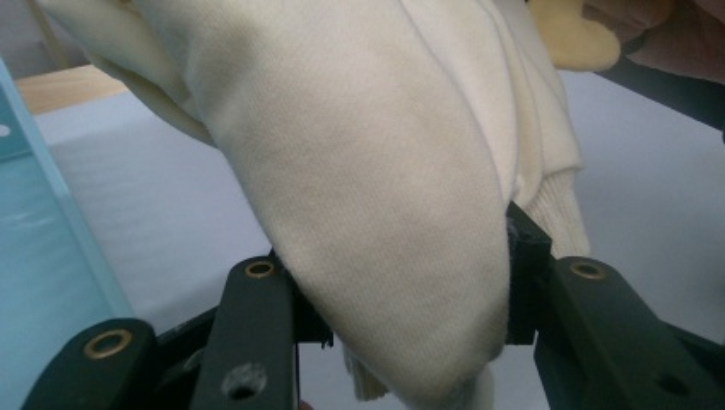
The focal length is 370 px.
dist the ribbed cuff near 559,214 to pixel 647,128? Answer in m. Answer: 0.387
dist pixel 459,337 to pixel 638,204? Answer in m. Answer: 0.348
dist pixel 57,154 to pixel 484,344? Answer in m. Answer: 0.339
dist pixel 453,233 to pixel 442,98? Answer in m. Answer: 0.027
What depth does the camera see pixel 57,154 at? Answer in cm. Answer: 28.3
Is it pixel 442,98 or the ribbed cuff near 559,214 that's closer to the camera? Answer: pixel 442,98
